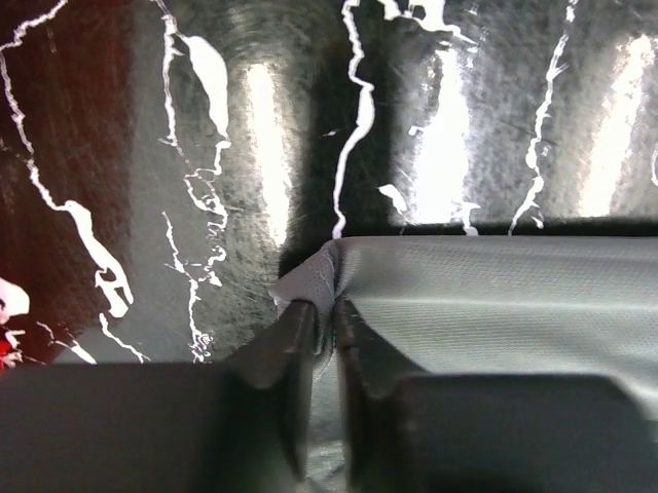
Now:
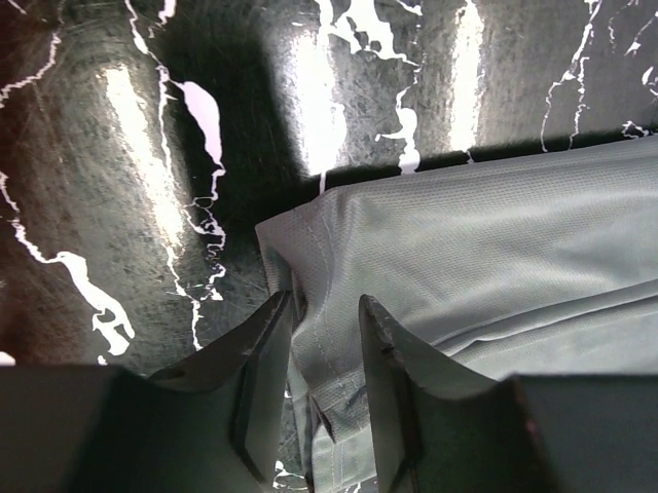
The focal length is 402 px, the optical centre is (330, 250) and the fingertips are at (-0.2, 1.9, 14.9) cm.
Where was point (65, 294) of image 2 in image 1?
[71, 244]
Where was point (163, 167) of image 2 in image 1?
[167, 130]
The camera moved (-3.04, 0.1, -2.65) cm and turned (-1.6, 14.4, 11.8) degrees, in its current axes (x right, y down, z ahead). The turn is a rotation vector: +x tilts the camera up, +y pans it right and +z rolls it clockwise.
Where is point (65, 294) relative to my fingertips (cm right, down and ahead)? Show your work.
In image 1: (71, 244)
Lens distortion: small
Without the rotation = (71, 244) rotated by (1.6, -14.4, -11.8) degrees = (-98, 308)
Shift in x = -98 - 65 = -163 px
Pixels from centre = -98 - 330 = -428 px
Depth = (focal length * move right - pixels from centre * move ahead) / shift = (402 * (-3.04) - (-428) * (-2.65)) / (-163) = (-1222.08 - 1134.2) / (-163) = -2356.28 / (-163) = 14.5 cm
Right of the camera = (x - centre x) * depth / focal length = (65 - 330) * 14.5 / 402 = -9.6 cm
Down from the camera = (y - centre y) * depth / focal length = (294 - 250) * 14.5 / 402 = 1.6 cm
From the fingertips = (right, down, depth) - fingertips = (-9.6, 1.6, 14.5) - (-0.2, 1.9, 14.9) = (-9.4, -0.3, -0.4) cm
Between the fingers? no
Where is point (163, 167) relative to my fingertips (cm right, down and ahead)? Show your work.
In image 1: (167, 130)
Lens distortion: small
Without the rotation = (167, 130) rotated by (1.6, -14.4, -11.8) degrees = (3, 151)
Shift in x = 3 - 163 = -160 px
Pixels from centre = 3 - 330 = -327 px
Depth = (focal length * move right - pixels from centre * move ahead) / shift = (402 * (-3.04) - (-327) * (-2.65)) / (-160) = (-1222.08 - 866.55) / (-160) = -2088.63 / (-160) = 13.1 cm
Right of the camera = (x - centre x) * depth / focal length = (163 - 330) * 13.1 / 402 = -5.4 cm
Down from the camera = (y - centre y) * depth / focal length = (167 - 250) * 13.1 / 402 = -2.7 cm
From the fingertips = (right, down, depth) - fingertips = (-5.4, -2.7, 13.1) - (-0.2, 1.9, 14.9) = (-5.2, -4.6, -1.8) cm
Between the fingers? no
